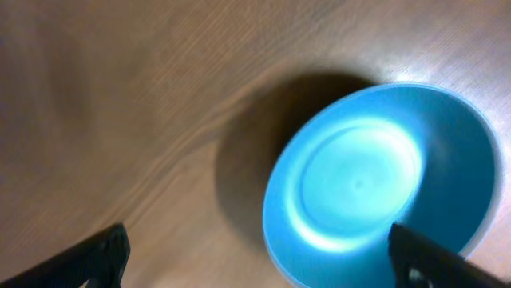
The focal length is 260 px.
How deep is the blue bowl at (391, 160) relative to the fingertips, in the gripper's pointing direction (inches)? 5.8
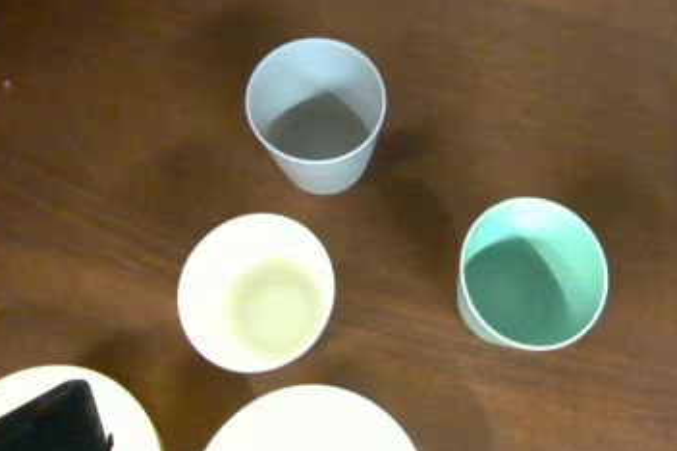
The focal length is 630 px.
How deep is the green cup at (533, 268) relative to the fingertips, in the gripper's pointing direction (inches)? 10.3
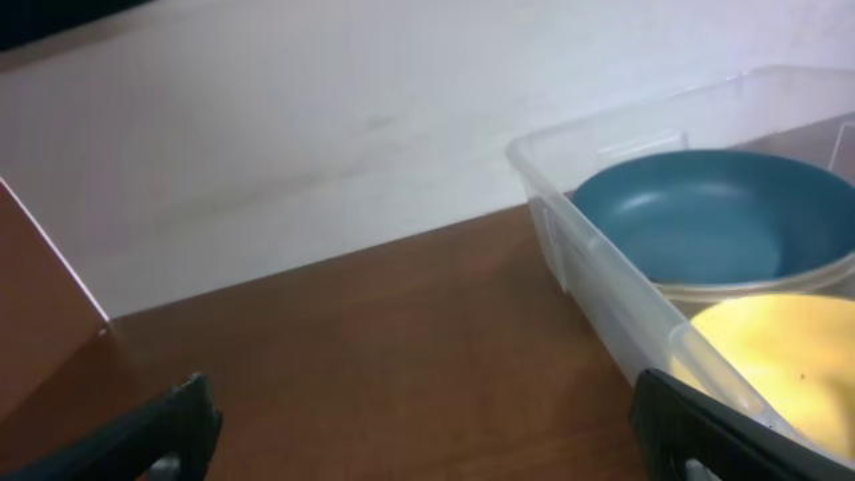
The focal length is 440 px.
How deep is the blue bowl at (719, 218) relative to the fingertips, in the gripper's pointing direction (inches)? 11.6
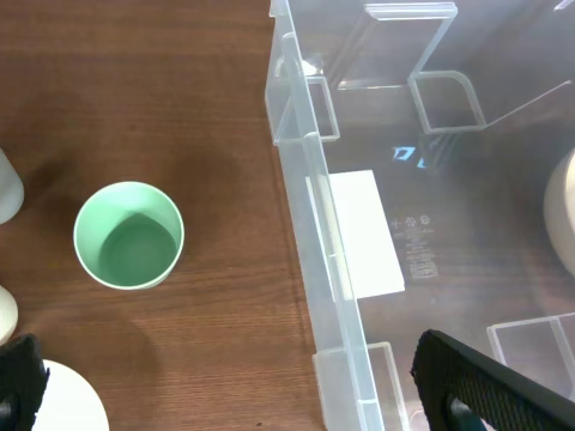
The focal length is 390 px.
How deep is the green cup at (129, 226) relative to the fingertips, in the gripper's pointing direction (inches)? 9.3
